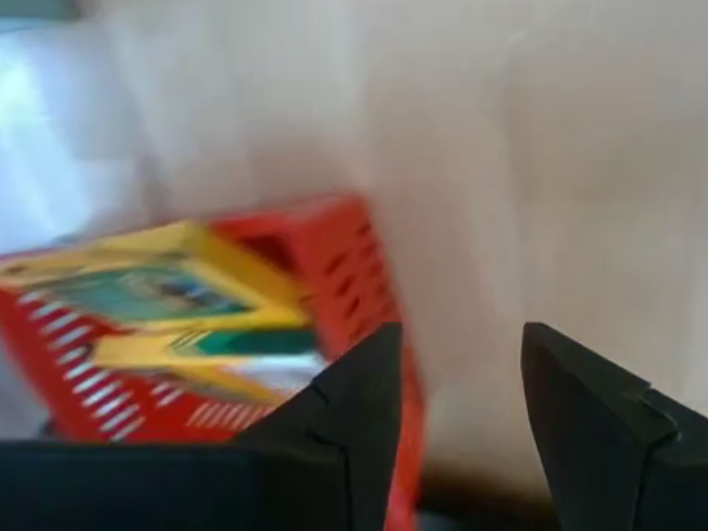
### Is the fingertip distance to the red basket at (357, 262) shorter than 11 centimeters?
Yep

